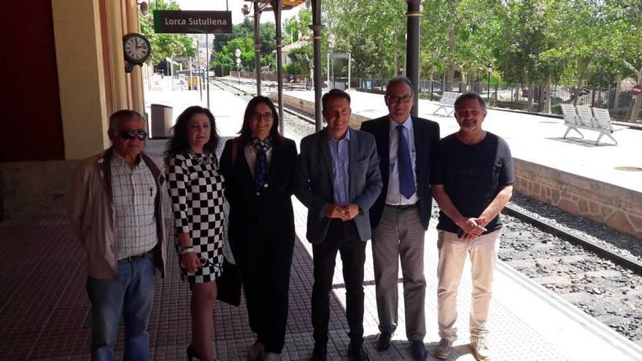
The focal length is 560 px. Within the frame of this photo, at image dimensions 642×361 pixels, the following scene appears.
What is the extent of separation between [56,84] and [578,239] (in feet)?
24.2

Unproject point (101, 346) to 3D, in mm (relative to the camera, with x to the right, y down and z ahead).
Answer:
(-1126, 850, 2893)

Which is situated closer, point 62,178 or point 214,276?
point 214,276

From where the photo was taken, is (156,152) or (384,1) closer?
(156,152)

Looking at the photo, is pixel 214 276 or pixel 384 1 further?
pixel 384 1

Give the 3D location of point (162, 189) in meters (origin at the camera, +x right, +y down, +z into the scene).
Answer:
(-0.86, 0.05, 3.04)

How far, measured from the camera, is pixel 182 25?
597 inches

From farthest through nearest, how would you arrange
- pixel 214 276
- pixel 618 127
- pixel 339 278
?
pixel 618 127 > pixel 339 278 > pixel 214 276

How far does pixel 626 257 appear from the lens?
6.94 meters

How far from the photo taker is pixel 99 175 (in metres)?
2.81

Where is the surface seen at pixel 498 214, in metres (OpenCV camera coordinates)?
(1.16, 0.22, 3.68)

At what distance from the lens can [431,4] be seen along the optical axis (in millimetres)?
31797

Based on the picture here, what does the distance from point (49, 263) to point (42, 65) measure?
3098 millimetres

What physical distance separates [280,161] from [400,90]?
0.89 metres

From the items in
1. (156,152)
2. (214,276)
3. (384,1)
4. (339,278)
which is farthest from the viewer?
(384,1)

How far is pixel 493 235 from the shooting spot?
12.1 ft

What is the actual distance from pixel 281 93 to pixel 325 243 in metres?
10.2

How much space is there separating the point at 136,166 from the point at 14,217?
229 inches

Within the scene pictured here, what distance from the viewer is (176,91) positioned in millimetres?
45188

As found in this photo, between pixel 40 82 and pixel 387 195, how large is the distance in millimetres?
5915

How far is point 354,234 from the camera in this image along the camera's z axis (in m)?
3.51

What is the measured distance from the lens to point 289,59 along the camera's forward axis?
7819 centimetres

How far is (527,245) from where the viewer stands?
770cm
